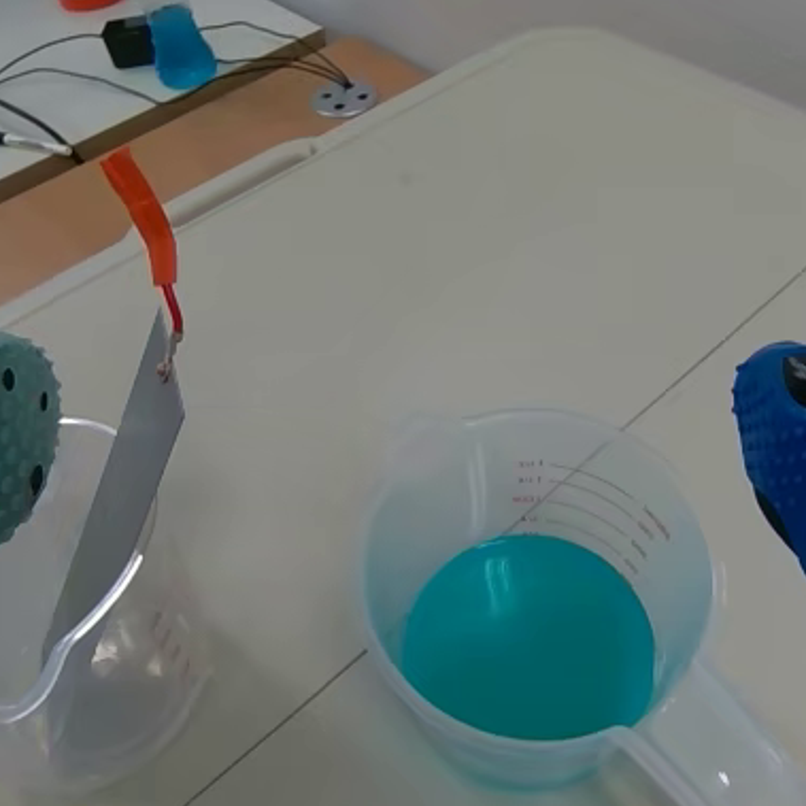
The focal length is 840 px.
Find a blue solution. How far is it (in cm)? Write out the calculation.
Pixel: (186, 60)
Endpoints: (167, 8), (193, 86)
Apparent size = √((193 − 167)² + (86 − 8)²) = 82 px
Actual size ≈ 8.6 cm
Distance from the camera = focal length × actual size ÷ apparent size = 840 × 8.6 ÷ 82 = 88.1 cm
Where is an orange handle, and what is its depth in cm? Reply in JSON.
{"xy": [160, 241], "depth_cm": 20.3}
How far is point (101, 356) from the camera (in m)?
0.387
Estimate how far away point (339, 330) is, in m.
0.391
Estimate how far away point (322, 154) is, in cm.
47.9
